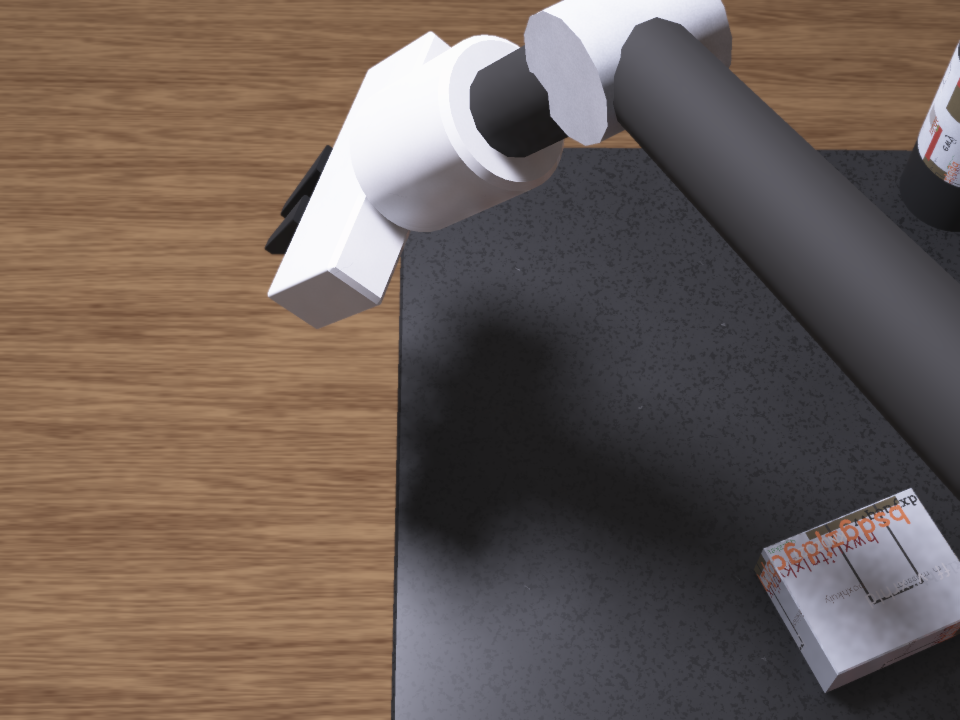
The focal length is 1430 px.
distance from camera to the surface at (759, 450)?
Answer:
Around 77.4 centimeters.
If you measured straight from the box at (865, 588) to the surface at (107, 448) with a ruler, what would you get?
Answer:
Roughly 129.1 centimeters.
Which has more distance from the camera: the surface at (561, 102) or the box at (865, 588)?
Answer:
It would be the box at (865, 588).
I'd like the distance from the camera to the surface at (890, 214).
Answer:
The depth is 86.2 centimeters.
